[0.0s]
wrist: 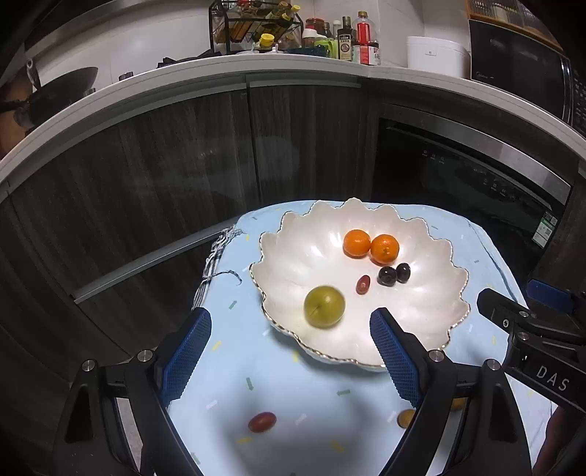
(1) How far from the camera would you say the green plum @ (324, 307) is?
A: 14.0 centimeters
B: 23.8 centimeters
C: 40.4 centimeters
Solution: B
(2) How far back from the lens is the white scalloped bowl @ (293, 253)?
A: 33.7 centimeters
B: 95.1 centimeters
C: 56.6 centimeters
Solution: A
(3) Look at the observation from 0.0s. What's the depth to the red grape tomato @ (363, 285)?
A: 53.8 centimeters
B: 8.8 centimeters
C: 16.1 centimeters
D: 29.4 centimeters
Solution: D
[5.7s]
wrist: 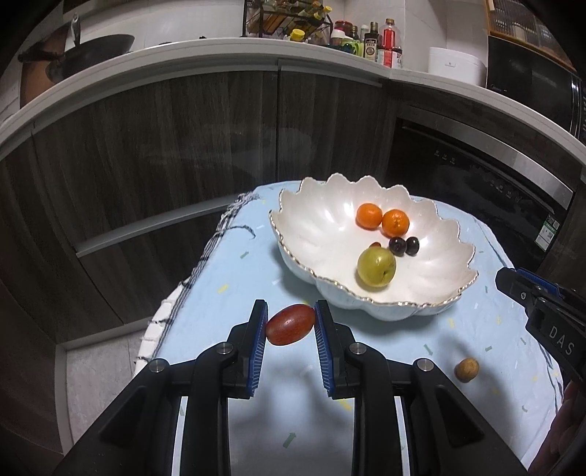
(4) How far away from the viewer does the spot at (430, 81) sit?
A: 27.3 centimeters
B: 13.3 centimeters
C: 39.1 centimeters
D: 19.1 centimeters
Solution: C
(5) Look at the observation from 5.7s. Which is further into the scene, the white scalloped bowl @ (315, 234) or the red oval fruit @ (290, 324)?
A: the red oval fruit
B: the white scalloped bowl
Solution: B
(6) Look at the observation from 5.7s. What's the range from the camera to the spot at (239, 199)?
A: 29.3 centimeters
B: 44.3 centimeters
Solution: B
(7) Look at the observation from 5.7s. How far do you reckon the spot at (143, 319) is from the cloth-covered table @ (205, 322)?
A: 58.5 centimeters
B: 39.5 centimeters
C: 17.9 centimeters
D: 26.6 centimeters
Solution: A
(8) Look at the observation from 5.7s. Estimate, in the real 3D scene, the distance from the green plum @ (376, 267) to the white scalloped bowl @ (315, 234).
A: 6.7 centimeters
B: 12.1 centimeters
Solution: B
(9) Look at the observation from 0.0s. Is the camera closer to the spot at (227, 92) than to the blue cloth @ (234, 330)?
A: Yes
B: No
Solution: B
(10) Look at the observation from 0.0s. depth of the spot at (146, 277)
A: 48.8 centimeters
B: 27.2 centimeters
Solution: A
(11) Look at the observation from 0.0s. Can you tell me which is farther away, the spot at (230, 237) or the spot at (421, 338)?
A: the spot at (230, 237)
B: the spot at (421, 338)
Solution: A
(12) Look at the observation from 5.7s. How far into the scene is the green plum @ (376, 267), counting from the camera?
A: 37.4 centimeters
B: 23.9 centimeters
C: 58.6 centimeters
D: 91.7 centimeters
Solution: B
